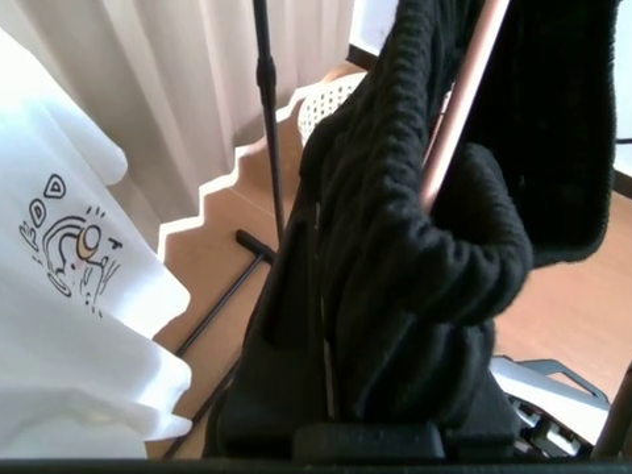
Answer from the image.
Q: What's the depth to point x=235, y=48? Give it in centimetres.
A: Close to 116.9 cm.
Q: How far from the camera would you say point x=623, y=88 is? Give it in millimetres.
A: Point x=623, y=88 sits about 1351 mm away.
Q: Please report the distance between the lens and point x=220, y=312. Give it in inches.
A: It's about 51.6 in away.
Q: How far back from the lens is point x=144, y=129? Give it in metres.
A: That's 1.070 m.
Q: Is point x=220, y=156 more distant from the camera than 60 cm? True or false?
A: true
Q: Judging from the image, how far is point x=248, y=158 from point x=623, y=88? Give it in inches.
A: About 50.1 in.
